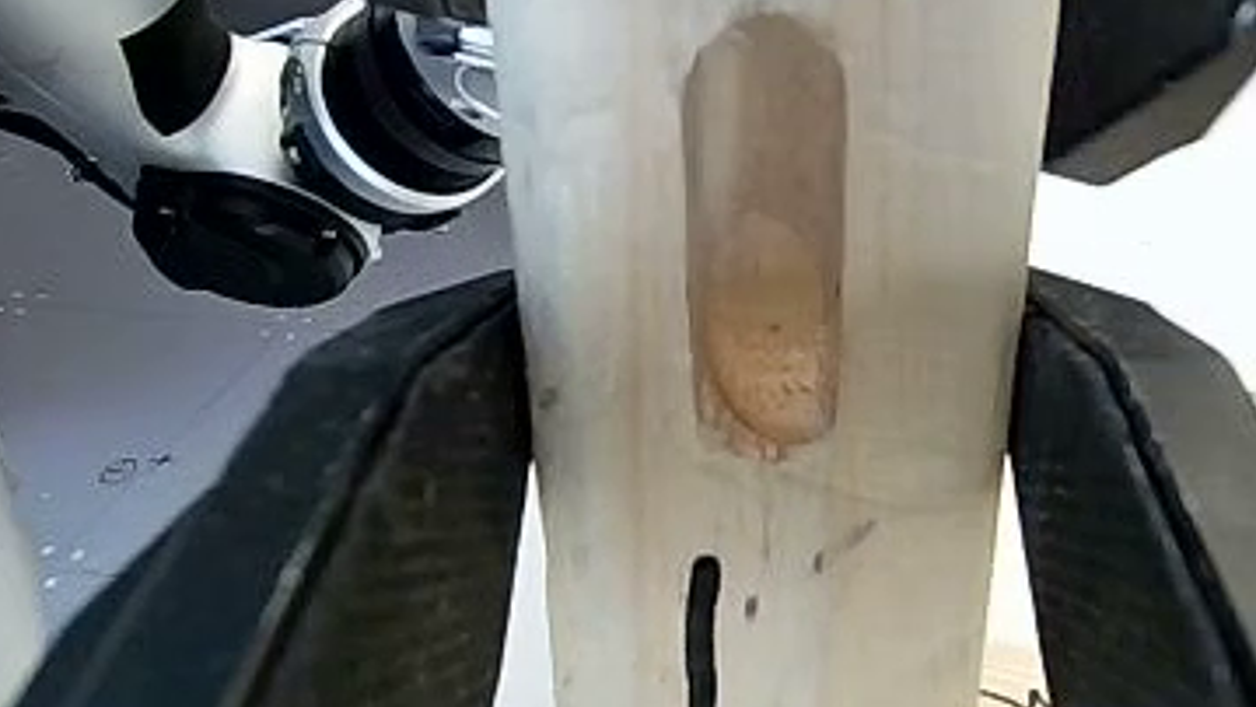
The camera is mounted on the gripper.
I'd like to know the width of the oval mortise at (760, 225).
1.1 cm
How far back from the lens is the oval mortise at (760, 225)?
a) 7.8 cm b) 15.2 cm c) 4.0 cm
a
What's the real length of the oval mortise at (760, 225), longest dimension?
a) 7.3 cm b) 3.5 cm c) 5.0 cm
b
